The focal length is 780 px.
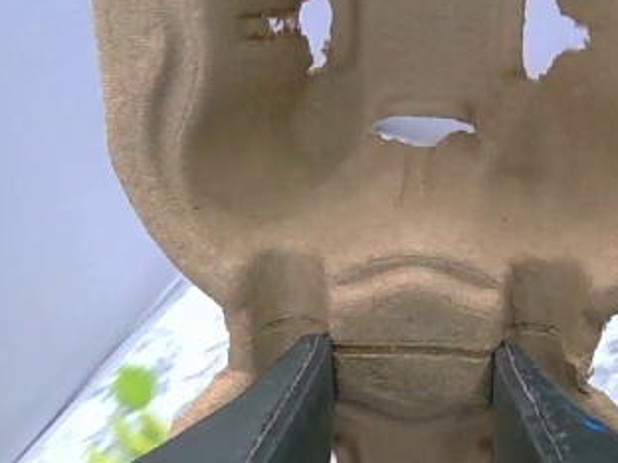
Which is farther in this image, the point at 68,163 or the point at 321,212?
the point at 68,163

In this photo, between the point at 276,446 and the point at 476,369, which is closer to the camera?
the point at 276,446

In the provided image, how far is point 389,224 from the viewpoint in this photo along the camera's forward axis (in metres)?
0.143

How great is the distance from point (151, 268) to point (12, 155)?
0.201 m

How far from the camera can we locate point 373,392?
143 mm

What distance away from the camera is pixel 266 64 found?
0.149m

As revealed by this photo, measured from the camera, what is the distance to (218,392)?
14.7 cm

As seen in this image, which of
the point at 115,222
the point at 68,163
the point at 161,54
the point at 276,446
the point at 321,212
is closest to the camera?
the point at 276,446

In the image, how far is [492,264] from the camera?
0.134 meters

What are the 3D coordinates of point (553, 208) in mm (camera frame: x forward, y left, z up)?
(144, -47, 4)

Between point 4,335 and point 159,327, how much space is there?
154 mm

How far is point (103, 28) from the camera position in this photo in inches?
5.00

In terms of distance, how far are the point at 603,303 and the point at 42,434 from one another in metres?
0.695

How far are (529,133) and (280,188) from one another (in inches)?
2.03

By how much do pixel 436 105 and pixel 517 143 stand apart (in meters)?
0.019

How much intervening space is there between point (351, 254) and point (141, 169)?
0.038 metres

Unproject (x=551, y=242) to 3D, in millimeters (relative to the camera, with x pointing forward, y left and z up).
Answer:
(138, -44, -2)

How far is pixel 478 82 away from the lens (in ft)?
0.522

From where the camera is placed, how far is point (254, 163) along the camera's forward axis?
0.151 m

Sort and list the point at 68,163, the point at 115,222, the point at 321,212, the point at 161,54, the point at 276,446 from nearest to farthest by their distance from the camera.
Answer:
the point at 276,446
the point at 161,54
the point at 321,212
the point at 68,163
the point at 115,222

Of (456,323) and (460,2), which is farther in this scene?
(460,2)

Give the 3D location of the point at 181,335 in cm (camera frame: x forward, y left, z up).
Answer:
(78.2, 12.3, -10.2)

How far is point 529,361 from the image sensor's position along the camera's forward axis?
12.4 cm
